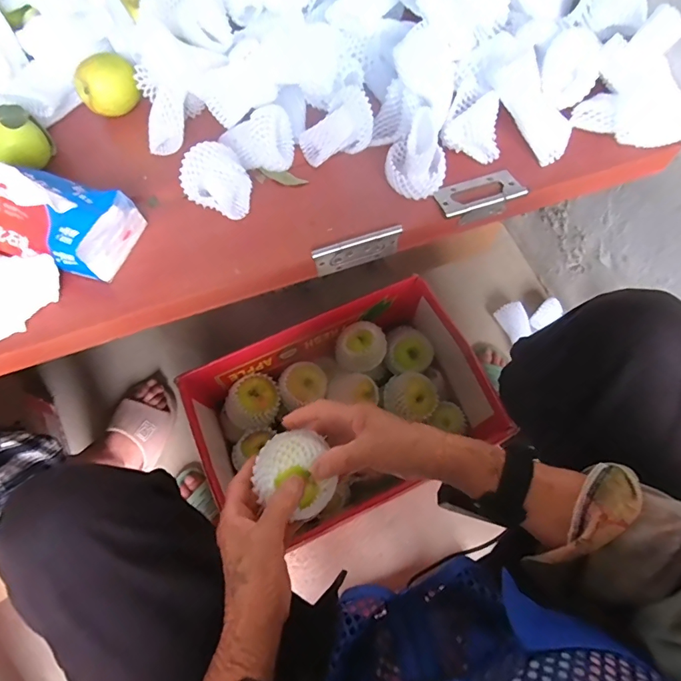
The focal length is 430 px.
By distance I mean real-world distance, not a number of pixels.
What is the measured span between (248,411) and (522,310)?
1.783 feet

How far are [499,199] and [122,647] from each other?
53.3 cm

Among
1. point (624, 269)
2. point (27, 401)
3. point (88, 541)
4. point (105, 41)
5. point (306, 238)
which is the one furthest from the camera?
point (27, 401)

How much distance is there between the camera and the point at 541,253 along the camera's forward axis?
0.85 meters

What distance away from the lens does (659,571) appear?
0.945 ft

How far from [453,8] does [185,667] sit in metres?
0.65

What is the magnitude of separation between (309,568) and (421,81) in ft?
2.35

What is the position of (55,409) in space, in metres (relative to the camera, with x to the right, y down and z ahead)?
(-0.548, 0.133, 0.820)

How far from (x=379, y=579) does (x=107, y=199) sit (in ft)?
2.20

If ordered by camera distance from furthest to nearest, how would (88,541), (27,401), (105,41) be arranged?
(27,401) > (105,41) > (88,541)

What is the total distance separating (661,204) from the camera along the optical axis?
0.57 metres

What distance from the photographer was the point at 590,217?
0.70 meters

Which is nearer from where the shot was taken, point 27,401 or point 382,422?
point 382,422

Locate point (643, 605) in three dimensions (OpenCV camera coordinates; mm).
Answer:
(204, 179, 290)

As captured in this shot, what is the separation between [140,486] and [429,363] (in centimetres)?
43.3

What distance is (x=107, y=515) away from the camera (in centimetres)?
33.9

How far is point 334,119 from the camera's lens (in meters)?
0.48

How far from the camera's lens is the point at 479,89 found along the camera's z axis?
0.50 m

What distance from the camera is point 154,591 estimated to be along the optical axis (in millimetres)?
327

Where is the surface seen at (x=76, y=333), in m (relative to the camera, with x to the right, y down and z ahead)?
(-0.278, -0.007, 0.450)

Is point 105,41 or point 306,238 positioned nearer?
point 306,238

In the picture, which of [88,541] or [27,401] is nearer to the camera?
[88,541]

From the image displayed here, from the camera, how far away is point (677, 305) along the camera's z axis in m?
0.38
